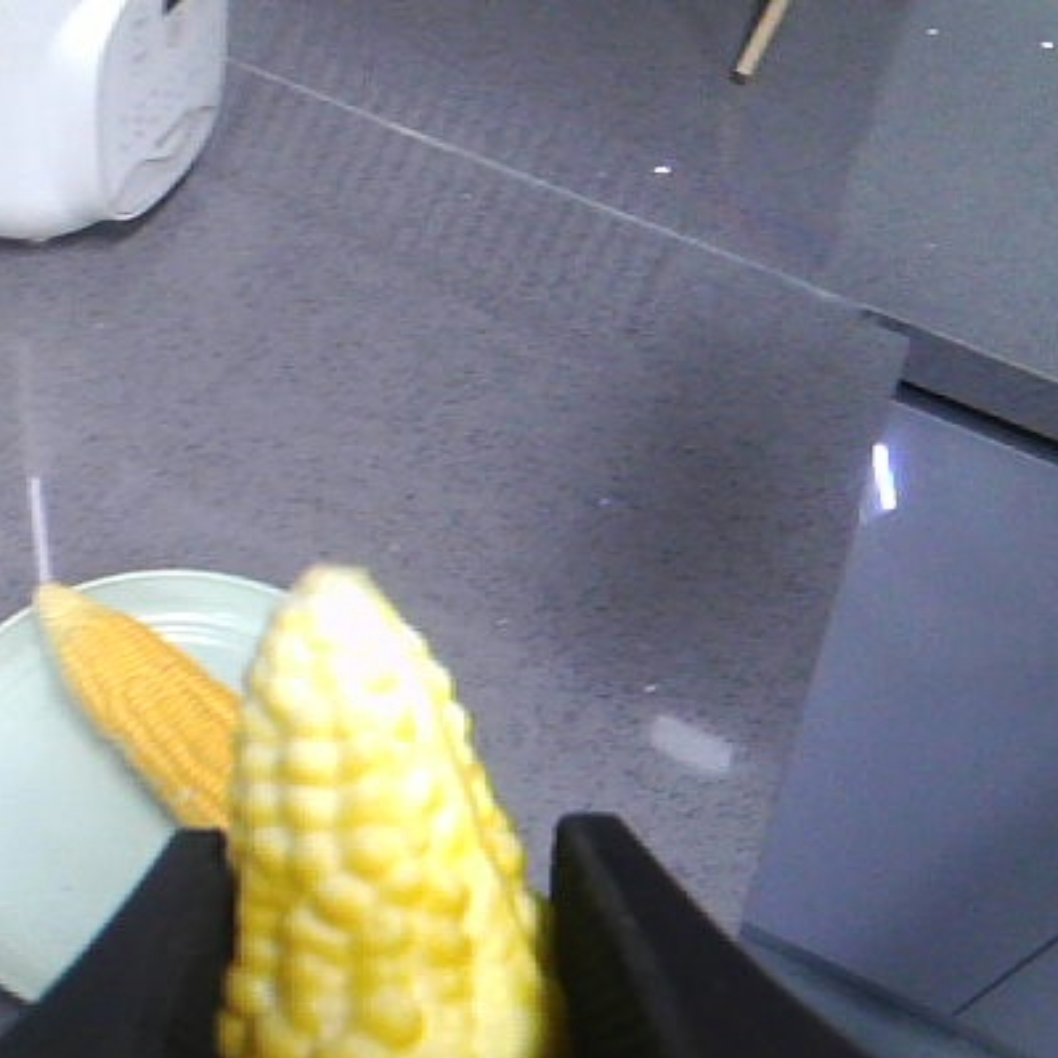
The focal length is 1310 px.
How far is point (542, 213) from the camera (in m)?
0.819
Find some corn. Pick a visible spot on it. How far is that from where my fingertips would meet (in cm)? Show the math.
Where the fingertips would meet: at (396, 903), depth: about 12.0 cm
Corn: at (147, 696), depth: about 49.5 cm
Ahead = object depth - fingertip depth = 49.5 - 12.0 = 37.5 cm
Right of the fingertips: about -9.3 cm
Down from the fingertips: about 1.5 cm
Total distance = sqrt(ahead^2 + right^2 + down^2) = sqrt(37.5^2 + (-9.3)^2 + 1.5^2) = 38.7 cm
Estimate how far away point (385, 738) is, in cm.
10.3
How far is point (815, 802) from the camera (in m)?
1.155
